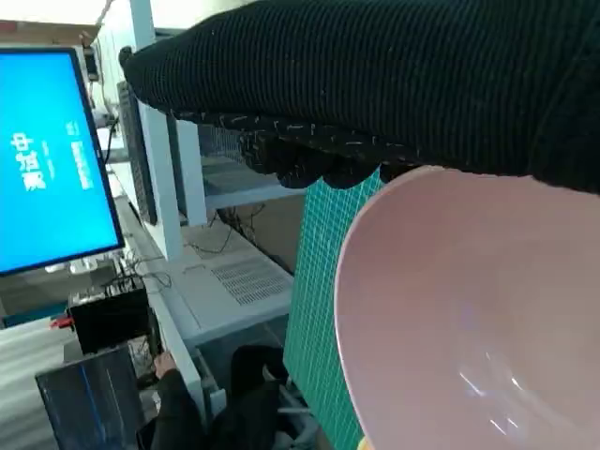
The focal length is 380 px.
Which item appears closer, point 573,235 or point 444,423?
point 573,235

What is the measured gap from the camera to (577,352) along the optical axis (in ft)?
0.492

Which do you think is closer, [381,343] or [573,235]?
[573,235]

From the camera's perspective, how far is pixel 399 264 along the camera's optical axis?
171mm

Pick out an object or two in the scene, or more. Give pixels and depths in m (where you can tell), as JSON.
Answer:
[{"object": "bowl", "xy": [470, 319], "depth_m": 0.182}, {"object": "lit blue monitor", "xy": [46, 158]}, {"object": "glove", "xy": [395, 83]}]

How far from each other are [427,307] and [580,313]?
6.0cm

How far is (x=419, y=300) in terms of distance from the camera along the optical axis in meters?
0.180

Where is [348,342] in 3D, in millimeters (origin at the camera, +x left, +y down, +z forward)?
(-24, 57, 182)

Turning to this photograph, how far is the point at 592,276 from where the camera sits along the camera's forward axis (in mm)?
134

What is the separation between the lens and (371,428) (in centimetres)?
18.1

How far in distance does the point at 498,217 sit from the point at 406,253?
0.040 metres

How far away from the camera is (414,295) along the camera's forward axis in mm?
179

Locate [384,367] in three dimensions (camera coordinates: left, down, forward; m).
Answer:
(-0.042, 0.071, 0.185)

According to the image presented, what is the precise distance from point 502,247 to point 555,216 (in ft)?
0.093

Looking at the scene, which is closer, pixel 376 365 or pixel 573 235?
pixel 573 235

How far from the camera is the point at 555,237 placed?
0.447 ft

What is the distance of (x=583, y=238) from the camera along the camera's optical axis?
128 millimetres

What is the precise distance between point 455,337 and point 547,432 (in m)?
0.050
